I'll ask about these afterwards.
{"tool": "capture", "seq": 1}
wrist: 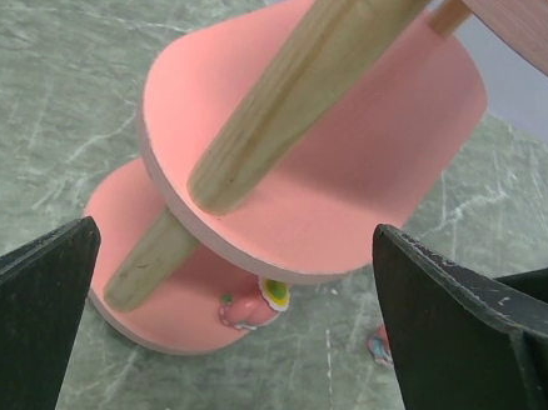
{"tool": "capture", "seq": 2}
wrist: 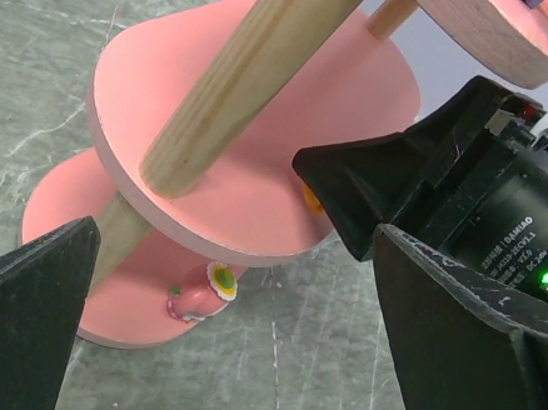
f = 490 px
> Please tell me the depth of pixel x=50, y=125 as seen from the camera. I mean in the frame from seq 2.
45.4 centimeters
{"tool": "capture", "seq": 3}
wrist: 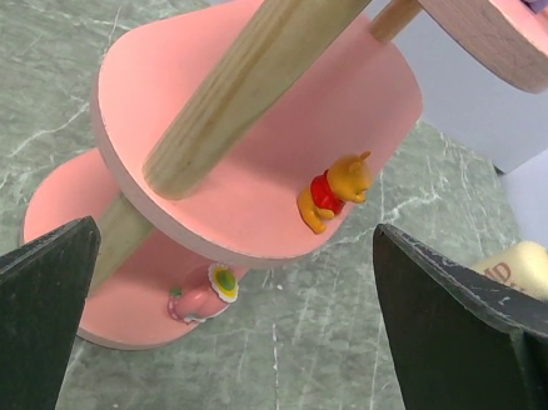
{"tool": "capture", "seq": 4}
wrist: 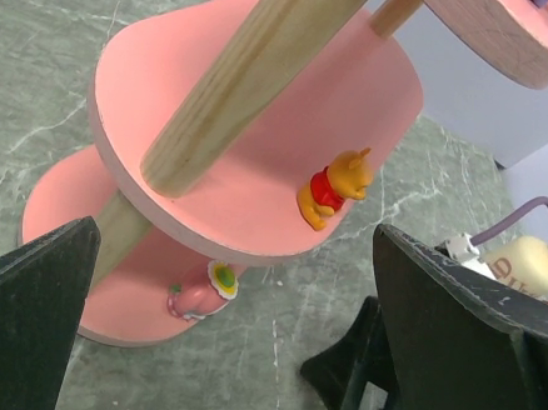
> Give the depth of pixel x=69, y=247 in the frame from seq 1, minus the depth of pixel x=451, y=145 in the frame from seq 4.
-84.3 centimeters
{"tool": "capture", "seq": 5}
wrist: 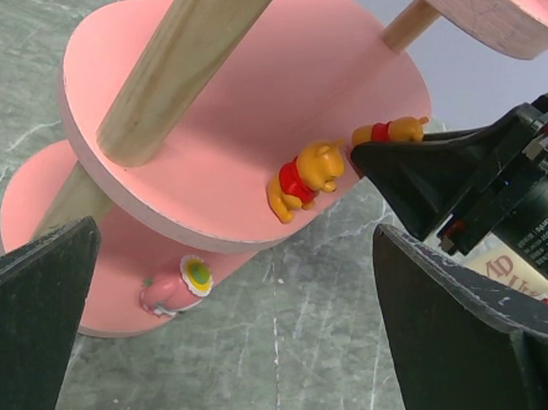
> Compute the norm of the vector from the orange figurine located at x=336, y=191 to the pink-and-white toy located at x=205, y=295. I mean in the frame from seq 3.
14.3 centimeters
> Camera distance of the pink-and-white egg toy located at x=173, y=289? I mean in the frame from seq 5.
35.1 centimeters
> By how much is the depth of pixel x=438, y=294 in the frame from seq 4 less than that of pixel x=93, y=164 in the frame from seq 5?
13.3 centimeters
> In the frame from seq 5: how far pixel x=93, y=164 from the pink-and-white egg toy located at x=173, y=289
14.5 centimeters
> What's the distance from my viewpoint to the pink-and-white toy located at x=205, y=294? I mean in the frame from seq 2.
36.8 centimeters
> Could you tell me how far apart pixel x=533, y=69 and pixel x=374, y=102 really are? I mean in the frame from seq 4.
26.3 centimeters
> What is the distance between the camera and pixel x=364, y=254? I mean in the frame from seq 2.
24.3 centimeters
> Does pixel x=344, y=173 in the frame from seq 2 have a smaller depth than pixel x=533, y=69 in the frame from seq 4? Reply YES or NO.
NO
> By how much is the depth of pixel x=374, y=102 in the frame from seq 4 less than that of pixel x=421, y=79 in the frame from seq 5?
8.0 centimeters
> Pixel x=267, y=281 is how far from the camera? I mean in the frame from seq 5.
51.2 centimeters
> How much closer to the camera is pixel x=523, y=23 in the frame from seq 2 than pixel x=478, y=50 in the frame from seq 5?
68.2 centimeters
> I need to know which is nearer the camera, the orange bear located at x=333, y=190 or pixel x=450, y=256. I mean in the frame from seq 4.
The orange bear located at x=333, y=190
